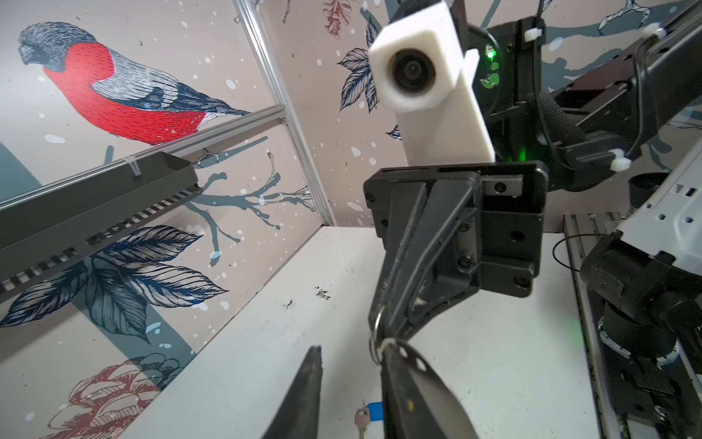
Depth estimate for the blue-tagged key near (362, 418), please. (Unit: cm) 36.5 centimeters
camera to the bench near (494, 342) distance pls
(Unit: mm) 395 millimeters
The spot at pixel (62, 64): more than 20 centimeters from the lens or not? Yes
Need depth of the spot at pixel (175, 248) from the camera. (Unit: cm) 60.0 centimeters
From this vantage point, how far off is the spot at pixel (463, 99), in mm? 118 millimeters
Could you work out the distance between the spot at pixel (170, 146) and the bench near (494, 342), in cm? 72.3 centimeters
